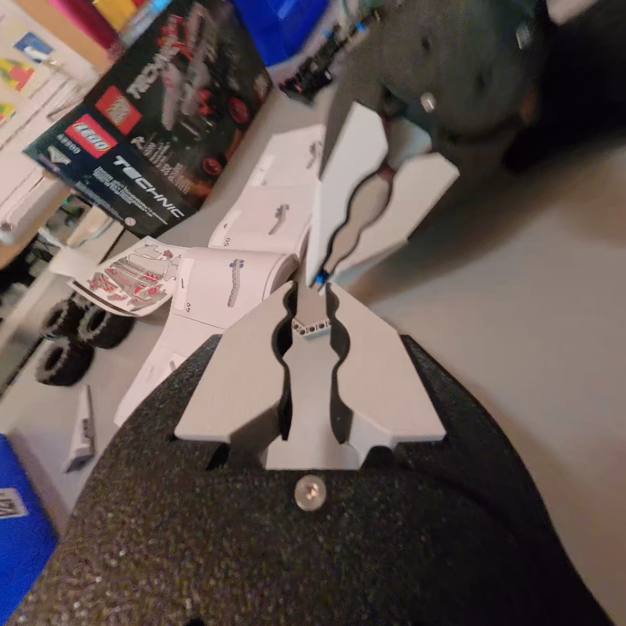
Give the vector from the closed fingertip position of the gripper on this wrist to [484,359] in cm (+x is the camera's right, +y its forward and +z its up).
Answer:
(10.0, 0.2, -4.2)

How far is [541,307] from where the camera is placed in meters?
0.15

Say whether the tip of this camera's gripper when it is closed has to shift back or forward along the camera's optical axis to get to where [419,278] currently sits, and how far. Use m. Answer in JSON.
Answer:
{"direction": "forward", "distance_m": 0.038}

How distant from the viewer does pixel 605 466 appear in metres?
0.12

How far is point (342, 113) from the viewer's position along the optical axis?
0.14 m

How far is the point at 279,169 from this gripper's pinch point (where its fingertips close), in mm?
233

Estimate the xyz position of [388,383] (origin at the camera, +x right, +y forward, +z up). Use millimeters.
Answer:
(22, 77, -21)

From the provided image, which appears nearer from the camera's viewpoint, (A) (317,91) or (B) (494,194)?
(B) (494,194)

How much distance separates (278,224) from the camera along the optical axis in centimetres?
26.8

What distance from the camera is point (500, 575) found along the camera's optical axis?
0.04m

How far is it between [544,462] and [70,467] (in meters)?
0.35

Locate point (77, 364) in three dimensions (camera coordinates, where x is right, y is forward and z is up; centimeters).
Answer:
(-26.1, 29.0, -5.7)

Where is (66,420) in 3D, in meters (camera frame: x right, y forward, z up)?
(-0.258, 0.276, -0.113)

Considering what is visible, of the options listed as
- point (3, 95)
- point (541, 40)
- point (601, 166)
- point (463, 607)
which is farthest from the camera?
point (3, 95)

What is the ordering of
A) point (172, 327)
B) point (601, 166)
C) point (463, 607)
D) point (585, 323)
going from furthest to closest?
point (172, 327) > point (601, 166) > point (585, 323) > point (463, 607)

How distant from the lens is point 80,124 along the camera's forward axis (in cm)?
25.1

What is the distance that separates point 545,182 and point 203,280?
0.28 m

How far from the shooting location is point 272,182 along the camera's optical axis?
1.025 feet

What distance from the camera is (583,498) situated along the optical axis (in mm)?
117

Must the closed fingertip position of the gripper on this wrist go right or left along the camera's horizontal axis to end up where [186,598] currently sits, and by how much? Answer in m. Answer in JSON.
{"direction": "left", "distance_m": 0.018}

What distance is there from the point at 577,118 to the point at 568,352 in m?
0.15

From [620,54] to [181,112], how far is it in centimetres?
37.7

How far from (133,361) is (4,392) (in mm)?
251

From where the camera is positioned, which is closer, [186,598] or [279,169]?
[186,598]

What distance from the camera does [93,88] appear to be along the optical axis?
243mm

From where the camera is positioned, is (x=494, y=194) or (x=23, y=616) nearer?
(x=23, y=616)

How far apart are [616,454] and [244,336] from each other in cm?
17.3
